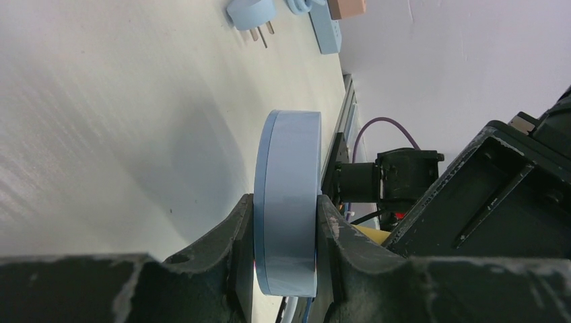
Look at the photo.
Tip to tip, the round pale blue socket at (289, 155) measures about 9.0 cm.
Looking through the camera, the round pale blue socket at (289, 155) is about 12.8 cm away.
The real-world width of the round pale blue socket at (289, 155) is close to 2.6 cm.
